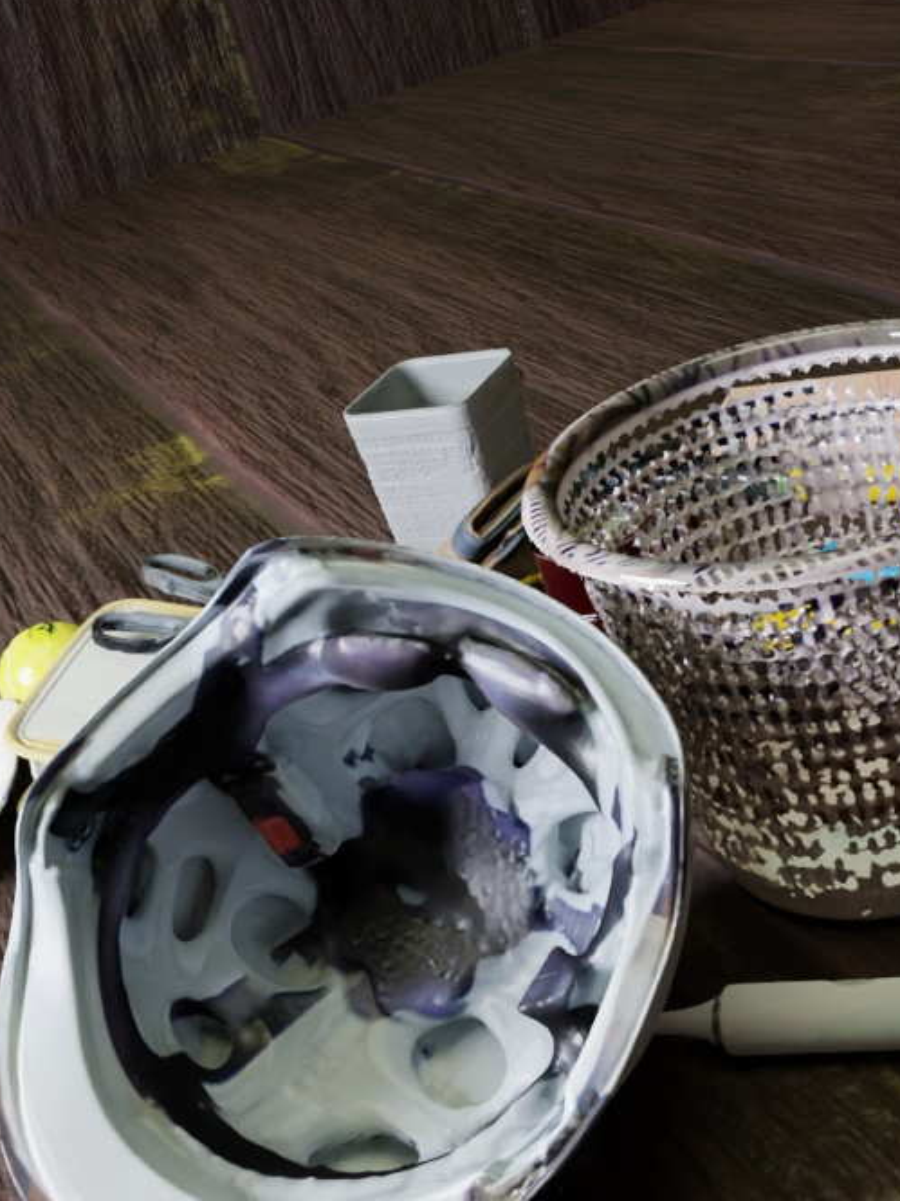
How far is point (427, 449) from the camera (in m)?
1.023
